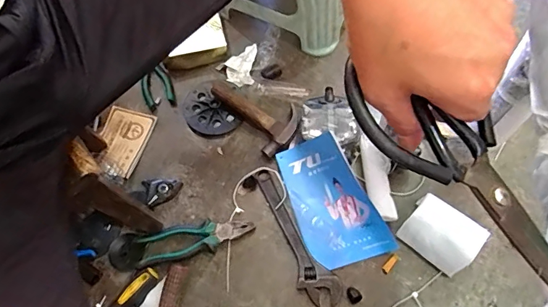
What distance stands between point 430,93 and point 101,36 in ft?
1.132

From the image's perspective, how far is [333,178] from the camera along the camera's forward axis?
0.673m

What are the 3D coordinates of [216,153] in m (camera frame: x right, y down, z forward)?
(-0.102, 0.001, 0.749)

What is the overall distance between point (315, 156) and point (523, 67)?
12.29 inches

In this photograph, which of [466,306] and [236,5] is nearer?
[466,306]

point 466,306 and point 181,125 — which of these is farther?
point 181,125

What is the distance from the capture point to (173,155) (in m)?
0.752

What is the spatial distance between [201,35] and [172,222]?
525 mm

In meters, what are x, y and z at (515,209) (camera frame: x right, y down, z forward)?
(0.155, 0.036, 0.270)

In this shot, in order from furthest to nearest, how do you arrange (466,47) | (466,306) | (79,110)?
(466,306), (79,110), (466,47)

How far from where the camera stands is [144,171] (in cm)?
73.8

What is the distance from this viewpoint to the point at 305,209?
2.231 ft

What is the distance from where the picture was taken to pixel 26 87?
324mm

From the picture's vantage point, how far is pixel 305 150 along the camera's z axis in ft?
2.270

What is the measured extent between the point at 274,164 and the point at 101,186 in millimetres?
292

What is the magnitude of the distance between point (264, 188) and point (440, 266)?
0.298 metres

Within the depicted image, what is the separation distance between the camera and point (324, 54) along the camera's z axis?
0.829 m

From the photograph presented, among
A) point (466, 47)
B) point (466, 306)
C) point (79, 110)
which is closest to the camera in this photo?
point (466, 47)

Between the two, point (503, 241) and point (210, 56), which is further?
point (210, 56)

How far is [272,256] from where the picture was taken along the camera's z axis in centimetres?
66.5

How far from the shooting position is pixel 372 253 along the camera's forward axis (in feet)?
2.132

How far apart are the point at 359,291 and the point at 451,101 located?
0.462 m

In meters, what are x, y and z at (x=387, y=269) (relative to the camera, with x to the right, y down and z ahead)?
(0.173, 0.178, 0.641)
